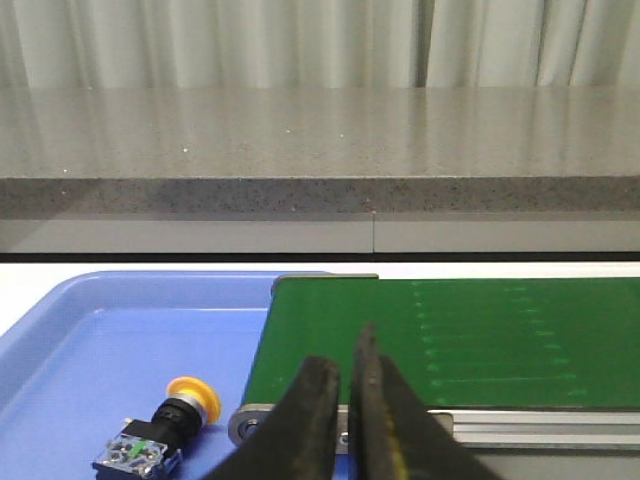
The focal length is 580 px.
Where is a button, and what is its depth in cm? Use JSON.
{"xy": [159, 439], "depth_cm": 34.3}
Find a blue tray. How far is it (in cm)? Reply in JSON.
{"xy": [39, 358], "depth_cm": 45.3}
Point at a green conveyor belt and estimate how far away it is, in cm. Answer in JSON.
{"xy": [502, 339], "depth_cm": 36.1}
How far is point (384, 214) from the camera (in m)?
0.607
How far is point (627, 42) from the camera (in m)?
1.076
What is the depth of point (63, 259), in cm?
63.9
